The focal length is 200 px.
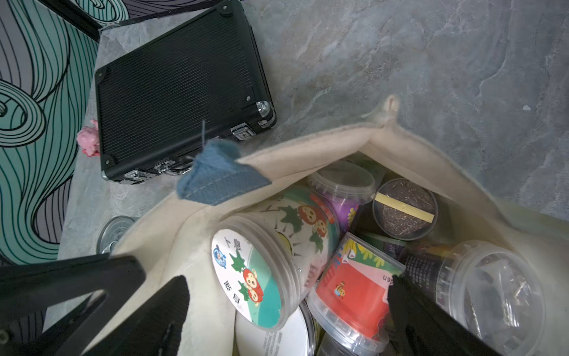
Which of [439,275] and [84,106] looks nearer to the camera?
[439,275]

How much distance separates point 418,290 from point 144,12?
704 millimetres

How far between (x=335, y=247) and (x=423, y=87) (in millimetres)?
279

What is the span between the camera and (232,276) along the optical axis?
15.4cm

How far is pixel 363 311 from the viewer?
15.7cm

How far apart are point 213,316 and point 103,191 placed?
390 mm

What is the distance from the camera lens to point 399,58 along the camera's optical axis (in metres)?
0.324

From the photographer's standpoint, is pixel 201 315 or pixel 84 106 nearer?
pixel 201 315

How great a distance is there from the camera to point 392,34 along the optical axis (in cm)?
33.3

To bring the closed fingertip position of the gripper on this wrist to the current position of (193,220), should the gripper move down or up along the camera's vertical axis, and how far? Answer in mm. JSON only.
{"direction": "up", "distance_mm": 23}

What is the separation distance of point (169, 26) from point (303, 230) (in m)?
0.540

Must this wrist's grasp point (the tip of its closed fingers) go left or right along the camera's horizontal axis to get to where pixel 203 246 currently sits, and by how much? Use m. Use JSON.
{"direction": "left", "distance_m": 0.066}

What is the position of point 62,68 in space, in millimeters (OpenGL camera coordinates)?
(-512, 225, -449)

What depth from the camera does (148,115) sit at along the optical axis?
32.6 cm

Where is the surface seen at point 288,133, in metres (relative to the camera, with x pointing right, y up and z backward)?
(-0.003, 0.069, -0.340)

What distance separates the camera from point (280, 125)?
346 mm

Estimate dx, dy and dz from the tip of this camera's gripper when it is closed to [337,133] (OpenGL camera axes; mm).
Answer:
(22, 70, 0)

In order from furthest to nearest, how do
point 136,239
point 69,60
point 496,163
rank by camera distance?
point 69,60 > point 496,163 > point 136,239

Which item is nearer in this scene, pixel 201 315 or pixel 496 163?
pixel 201 315

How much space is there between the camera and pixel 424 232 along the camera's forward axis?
0.606 feet

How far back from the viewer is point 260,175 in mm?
108

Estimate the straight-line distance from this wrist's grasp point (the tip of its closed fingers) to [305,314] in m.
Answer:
0.110

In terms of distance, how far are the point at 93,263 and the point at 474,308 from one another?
221mm

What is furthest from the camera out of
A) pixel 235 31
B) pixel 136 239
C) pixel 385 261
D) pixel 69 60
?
pixel 69 60

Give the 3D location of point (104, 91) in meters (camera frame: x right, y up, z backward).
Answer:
(-0.332, 0.141, -0.356)

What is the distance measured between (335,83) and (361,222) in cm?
23.3

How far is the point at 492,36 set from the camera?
0.300 metres
